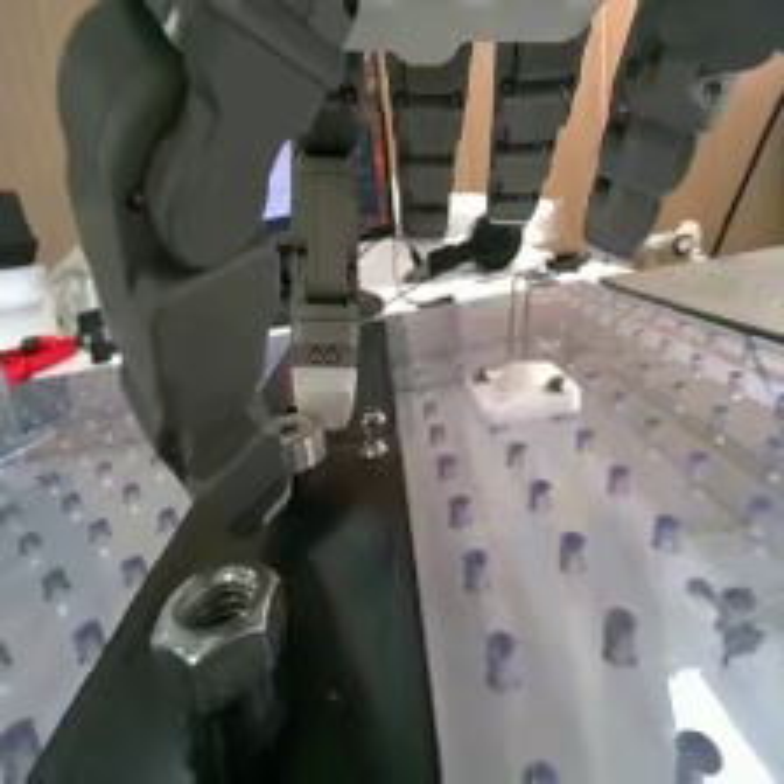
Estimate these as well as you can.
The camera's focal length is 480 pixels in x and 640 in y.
Does the large silver hex nut at pixel [218, 638] measure wider than 9 millimeters across?
Options: No | Yes
Yes
I'd like the distance from the camera to the large silver hex nut at pixel [218, 638].
Options: 71 millimeters | 32 millimeters | 7 millimeters | 15 millimeters
71 millimeters
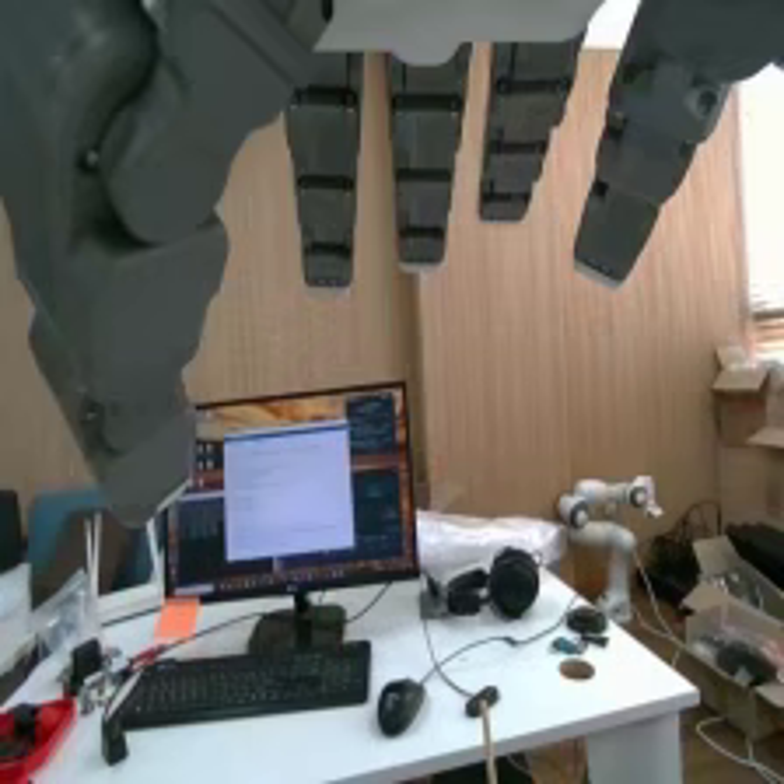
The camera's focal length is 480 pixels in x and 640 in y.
I'd like the distance from the camera to the monitor.
Options: 1017 millimeters | 2129 millimeters | 4456 millimeters
1017 millimeters
